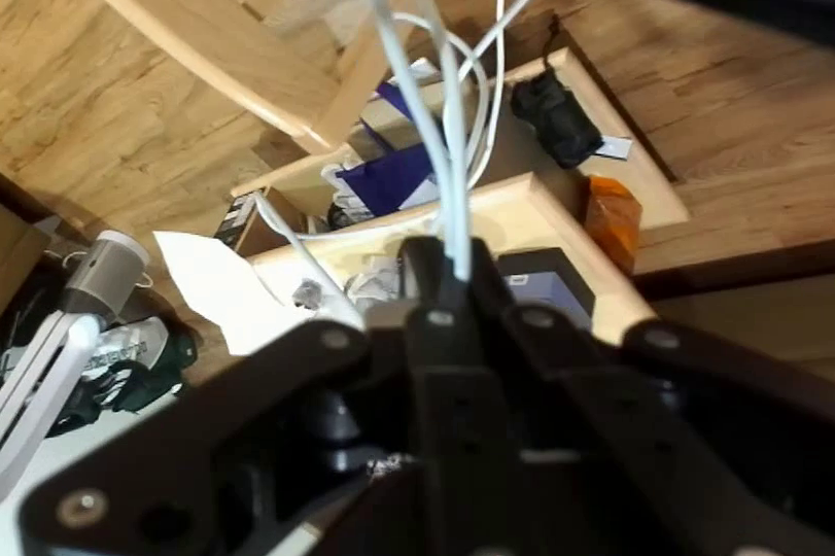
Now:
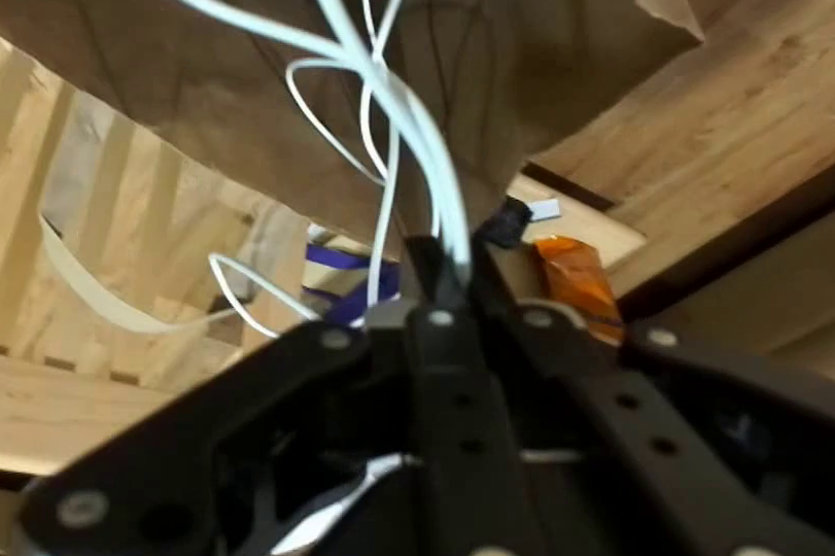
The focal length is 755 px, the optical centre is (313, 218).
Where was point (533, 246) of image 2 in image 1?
[587, 179]
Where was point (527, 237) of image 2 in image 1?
[586, 167]
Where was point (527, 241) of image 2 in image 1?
[584, 172]
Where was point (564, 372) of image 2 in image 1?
on the gripper
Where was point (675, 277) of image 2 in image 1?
[697, 276]
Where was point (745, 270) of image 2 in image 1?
[765, 290]
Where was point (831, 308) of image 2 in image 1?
[827, 347]
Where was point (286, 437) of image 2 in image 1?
on the gripper
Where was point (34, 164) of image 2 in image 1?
out of view
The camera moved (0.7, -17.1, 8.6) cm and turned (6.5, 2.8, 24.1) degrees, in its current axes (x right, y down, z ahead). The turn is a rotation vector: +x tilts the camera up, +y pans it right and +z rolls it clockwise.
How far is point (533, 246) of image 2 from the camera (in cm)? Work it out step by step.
In image 1: (587, 179)
Lens distortion: small
Without the rotation = (587, 179) rotated by (-6.5, -2.8, -24.1) degrees = (524, 164)
Shift in y = 164 - 246 = -82 px
Pixels from centre = 164 - 218 = -54 px
Depth = (focal length × move down - pixels from centre × move ahead) / shift = (755 × (-17.1) - (-54) × 8.6) / (-82) = (-12910.5 - (-464.4)) / (-82) = -12446.1 / (-82) = 151.8 cm
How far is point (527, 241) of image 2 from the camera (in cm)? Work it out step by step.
In image 1: (584, 172)
Lens distortion: small
Without the rotation = (584, 172) rotated by (-6.5, -2.8, -24.1) degrees = (518, 159)
Shift in y = 159 - 241 = -82 px
Pixels from centre = 159 - 218 = -59 px
Depth = (focal length × move down - pixels from centre × move ahead) / shift = (755 × (-17.1) - (-59) × 8.6) / (-82) = (-12910.5 - (-507.4)) / (-82) = -12403.1 / (-82) = 151.3 cm
